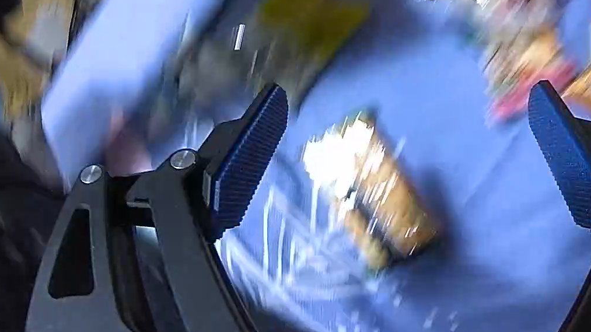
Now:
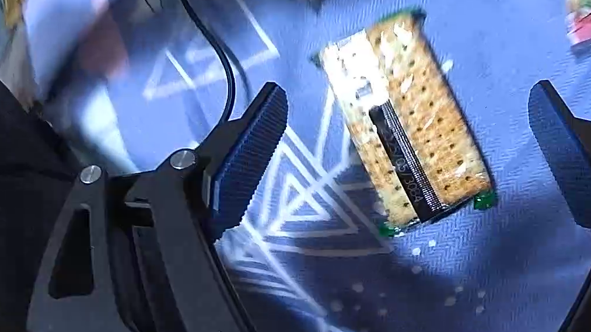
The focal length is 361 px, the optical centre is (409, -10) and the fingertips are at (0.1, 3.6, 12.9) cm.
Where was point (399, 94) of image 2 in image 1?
[365, 171]
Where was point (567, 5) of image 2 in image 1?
[486, 91]
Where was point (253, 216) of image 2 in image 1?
[270, 271]
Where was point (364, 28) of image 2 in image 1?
[334, 124]
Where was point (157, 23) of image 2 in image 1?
[169, 136]
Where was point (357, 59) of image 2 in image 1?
[331, 148]
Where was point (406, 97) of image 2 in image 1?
[371, 172]
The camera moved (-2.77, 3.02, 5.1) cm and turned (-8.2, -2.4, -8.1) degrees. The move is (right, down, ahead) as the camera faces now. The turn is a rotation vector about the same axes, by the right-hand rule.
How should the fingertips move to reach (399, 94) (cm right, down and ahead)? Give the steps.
In image 1: (365, 171)
Lens distortion: too large to triangulate
Depth ≈ 15.4 cm
Right of the camera ≈ -0.5 cm
Down from the camera ≈ 4.6 cm
From the fingertips = (right, down, depth) - fingertips = (-0.5, 4.6, 15.4) - (0.1, 3.6, 12.9) = (-0.6, 1.0, 2.5) cm
Between the fingers? no
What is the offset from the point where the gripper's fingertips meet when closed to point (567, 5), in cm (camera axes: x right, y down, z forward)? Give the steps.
In image 1: (486, 91)
Lens distortion: too large to triangulate
Depth ≈ 16.6 cm
Right of the camera ≈ 7.8 cm
Down from the camera ≈ 0.7 cm
From the fingertips = (right, down, depth) - fingertips = (7.8, 0.7, 16.6) - (0.1, 3.6, 12.9) = (7.7, -2.9, 3.7) cm
Between the fingers? no
